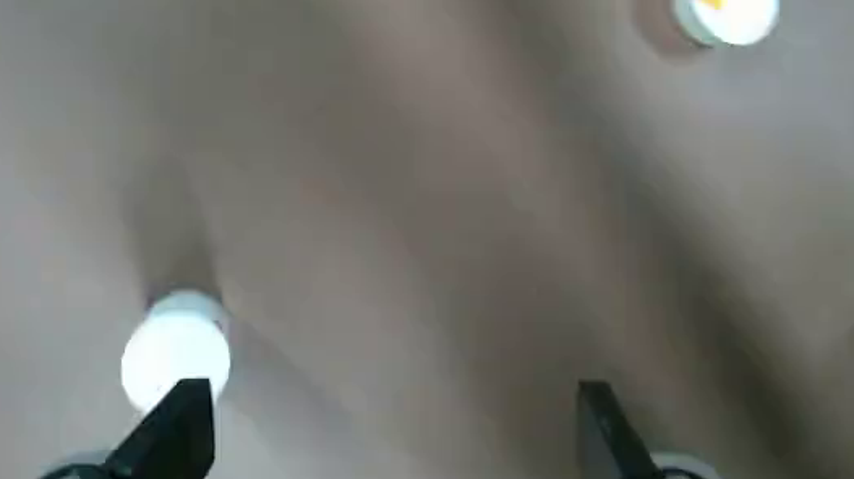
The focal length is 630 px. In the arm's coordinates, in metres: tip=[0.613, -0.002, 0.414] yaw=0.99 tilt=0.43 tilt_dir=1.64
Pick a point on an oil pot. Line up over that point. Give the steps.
Oil pot: pixel (175, 347)
Going straight down, the gripper lands at: (265, 304)
Offset right in the picture ≈ -0.064 m
Offset up in the picture ≈ -0.017 m
Picture right, in the arm's axes = (cos(yaw), sin(yaw)) = (cos(0.99), sin(0.99)) = (0.549, 0.836)
Picture up, in the arm's axes = (-sin(yaw), cos(yaw)) = (-0.836, 0.549)
Move = offset right * picture right + offset up * picture up = -0.064 * (0.549, 0.836) + (-0.017) * (-0.836, 0.549) = (-0.021, -0.063) m
Goal = tip + move = (0.613, -0.002) + (-0.021, -0.063) = (0.592, -0.065) m
Length of the move = sqrt((-0.021)^2 + (-0.063)^2) = 0.066 m
Lined up before the move (within 0.02 m)? 0.066 >= 0.02, so no
